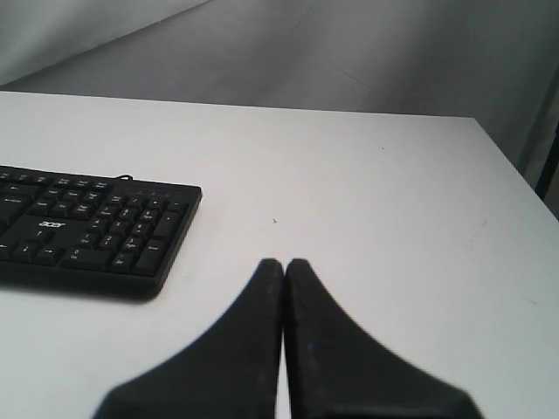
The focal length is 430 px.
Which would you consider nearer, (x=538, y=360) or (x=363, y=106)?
(x=538, y=360)

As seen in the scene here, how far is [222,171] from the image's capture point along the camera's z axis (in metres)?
0.472

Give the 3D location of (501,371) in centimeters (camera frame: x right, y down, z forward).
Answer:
(14.3, 11.5, 27.8)

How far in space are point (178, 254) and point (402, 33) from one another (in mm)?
580

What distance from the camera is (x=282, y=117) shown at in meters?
0.603

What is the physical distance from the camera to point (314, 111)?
62.8 cm

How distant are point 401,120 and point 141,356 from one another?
0.477 m

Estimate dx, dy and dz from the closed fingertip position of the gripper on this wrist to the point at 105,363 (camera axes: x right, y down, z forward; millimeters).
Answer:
(-109, 72, 148)

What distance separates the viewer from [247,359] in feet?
0.220

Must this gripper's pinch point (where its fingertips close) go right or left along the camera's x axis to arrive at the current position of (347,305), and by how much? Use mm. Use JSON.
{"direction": "right", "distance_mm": 49}

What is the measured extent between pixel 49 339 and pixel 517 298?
1.104 feet

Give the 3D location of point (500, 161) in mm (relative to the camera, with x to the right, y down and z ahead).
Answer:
(266, -37, 521)

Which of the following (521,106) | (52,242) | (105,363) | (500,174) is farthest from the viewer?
(521,106)

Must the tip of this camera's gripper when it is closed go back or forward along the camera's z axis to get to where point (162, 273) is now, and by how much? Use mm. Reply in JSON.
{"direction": "forward", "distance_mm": 187}

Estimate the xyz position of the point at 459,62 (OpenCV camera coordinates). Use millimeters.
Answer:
(312, -224, 749)

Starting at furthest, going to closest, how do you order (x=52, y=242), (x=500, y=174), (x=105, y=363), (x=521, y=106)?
(x=521, y=106) → (x=500, y=174) → (x=52, y=242) → (x=105, y=363)

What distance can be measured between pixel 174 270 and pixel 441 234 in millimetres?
239

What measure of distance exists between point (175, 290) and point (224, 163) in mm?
197

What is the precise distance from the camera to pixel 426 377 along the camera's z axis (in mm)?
61

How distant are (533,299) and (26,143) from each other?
0.532 m

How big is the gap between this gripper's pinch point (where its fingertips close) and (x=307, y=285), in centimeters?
2.6

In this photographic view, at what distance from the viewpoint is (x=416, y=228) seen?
40.2 cm

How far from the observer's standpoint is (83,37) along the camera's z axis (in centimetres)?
75.2

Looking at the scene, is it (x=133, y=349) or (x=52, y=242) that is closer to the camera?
(x=133, y=349)

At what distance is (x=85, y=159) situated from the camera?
47.9cm

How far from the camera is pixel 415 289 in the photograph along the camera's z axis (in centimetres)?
33.6

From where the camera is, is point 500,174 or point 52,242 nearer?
point 52,242
